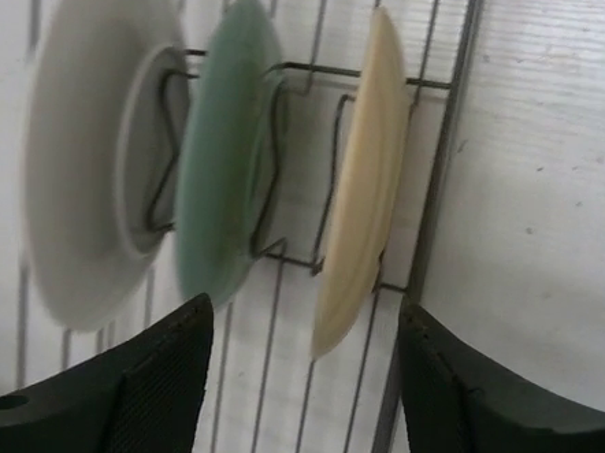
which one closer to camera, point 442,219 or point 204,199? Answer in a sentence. Measured from the camera, the closer of point 442,219 and point 204,199 is point 204,199.
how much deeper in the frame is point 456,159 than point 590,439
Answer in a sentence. The extra depth of point 456,159 over point 590,439 is 25.2 cm.
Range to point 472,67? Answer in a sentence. Point 472,67 sits 28.4 cm from the camera.
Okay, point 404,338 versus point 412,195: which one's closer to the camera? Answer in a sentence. Of point 404,338 and point 412,195, the one in front from the camera's view is point 404,338.
